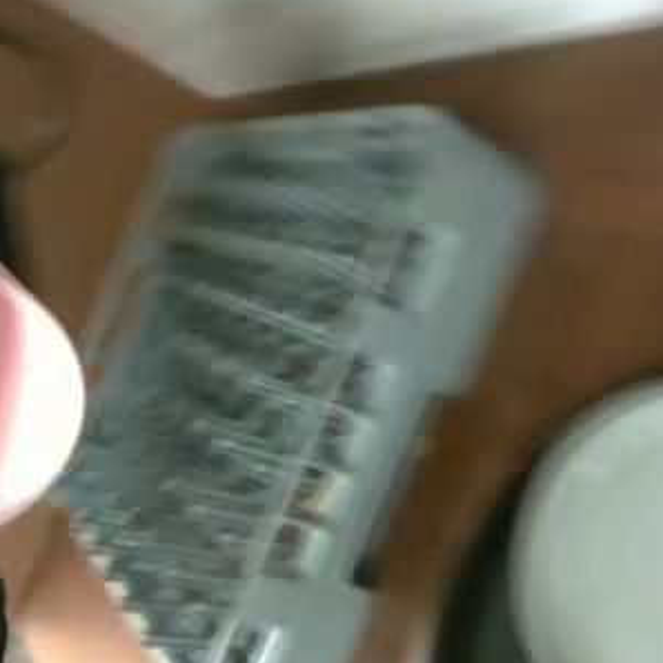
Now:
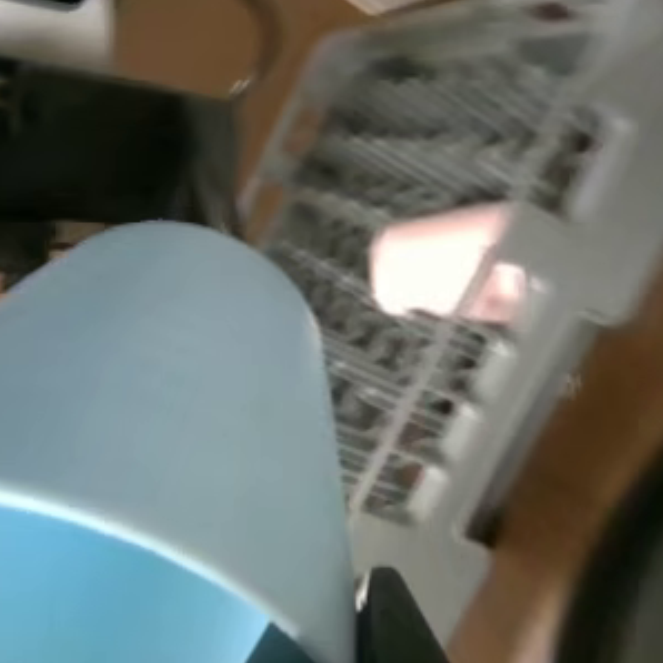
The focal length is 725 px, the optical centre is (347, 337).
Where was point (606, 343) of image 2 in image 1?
[450, 408]
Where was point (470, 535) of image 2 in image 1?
[354, 581]
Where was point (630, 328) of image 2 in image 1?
[469, 394]
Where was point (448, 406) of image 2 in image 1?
[318, 474]
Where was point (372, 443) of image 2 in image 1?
[258, 509]
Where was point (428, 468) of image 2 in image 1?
[309, 529]
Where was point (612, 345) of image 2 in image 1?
[455, 409]
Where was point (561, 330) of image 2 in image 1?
[413, 402]
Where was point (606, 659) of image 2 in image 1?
out of view
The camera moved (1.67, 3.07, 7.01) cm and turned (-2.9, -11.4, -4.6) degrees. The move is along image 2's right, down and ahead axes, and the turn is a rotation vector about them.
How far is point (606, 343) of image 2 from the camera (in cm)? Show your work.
Same point in image 1: (450, 408)
Lens distortion: small
With the camera's turn undone = (450, 408) rotated by (2.9, 11.4, 4.6) degrees = (598, 388)
Parallax in y = 388 - 343 = 45 px
Pixels from centre = 388 - 337 = 51 px
Depth = (focal length * move down - pixels from centre * move ahead) / parallax = (725 * 3.07 - 51 * 7.01) / 45 = (2225.75 - 357.51) / 45 = 1868.24 / 45 = 41.5 cm
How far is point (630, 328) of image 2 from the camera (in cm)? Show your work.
Same point in image 1: (469, 394)
Lens distortion: small
With the camera's turn undone = (469, 394) rotated by (2.9, 11.4, 4.6) degrees = (620, 375)
Parallax in y = 375 - 328 = 47 px
Pixels from centre = 375 - 337 = 38 px
Depth = (focal length * move down - pixels from centre * move ahead) / parallax = (725 * 3.07 - 38 * 7.01) / 47 = (2225.75 - 266.38) / 47 = 1959.37 / 47 = 41.7 cm
